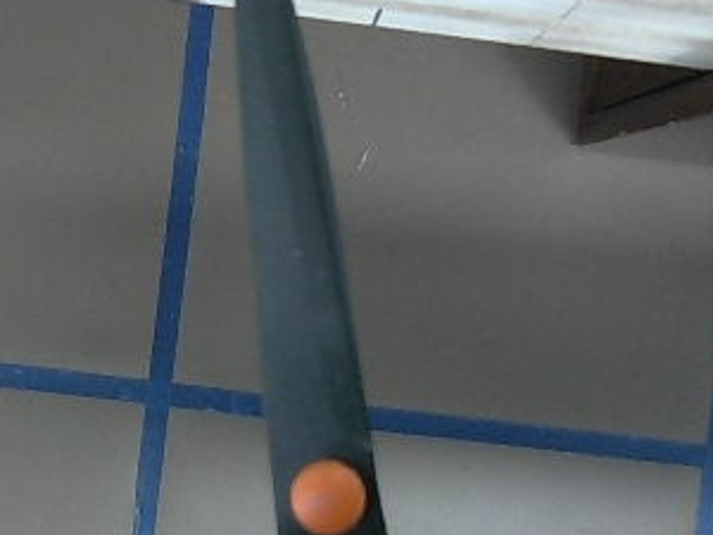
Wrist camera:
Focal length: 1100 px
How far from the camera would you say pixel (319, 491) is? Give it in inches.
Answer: 6.0 inches
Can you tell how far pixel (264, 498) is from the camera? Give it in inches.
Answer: 18.0 inches
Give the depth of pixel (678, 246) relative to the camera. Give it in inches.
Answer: 19.0 inches
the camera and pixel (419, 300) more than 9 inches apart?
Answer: Yes
